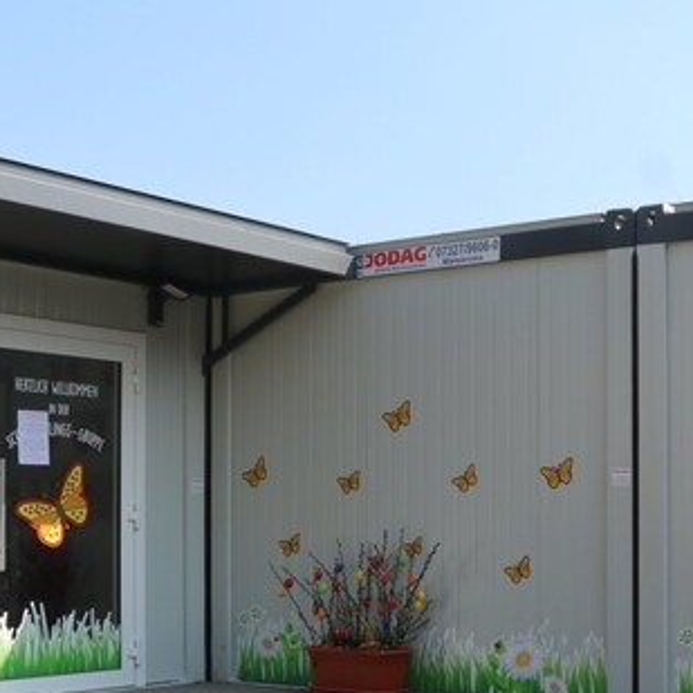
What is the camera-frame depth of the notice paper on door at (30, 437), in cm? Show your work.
Opposite edges: (31, 409), (33, 466)
Physical size across the line of sight: about 35.5 cm
Apparent size = sqrt((33 - 31)^2 + (466 - 409)^2) = 57 px
Focal length: about 1490 px
Distance = focal length * physical size / apparent size = 1490 * 35.5 / 57 = 928.0 cm
